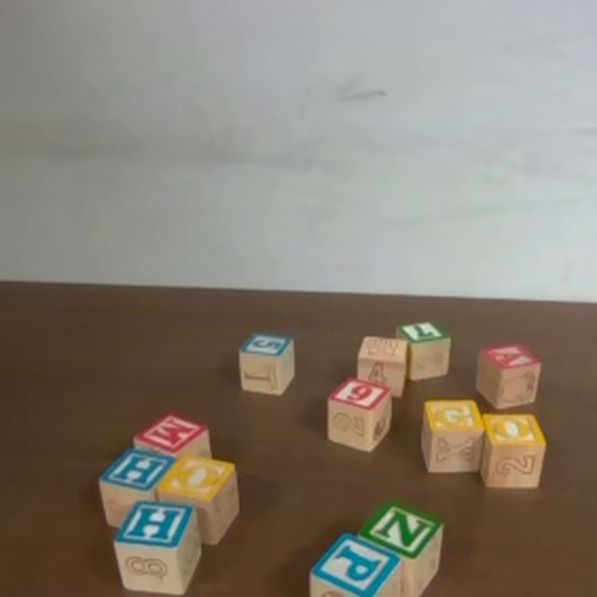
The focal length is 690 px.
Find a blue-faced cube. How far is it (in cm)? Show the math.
Location: (159, 530)
Edges: (157, 502), (157, 591)
Span in the image = 591 - 502 = 89 px
Actual span ~ 4.0 cm
Distance = focal length * actual span / span in the image = 690 * 4.0 / 89 = 31.0 cm
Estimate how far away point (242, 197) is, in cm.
59.1
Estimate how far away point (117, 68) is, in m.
0.550
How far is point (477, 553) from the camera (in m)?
0.343
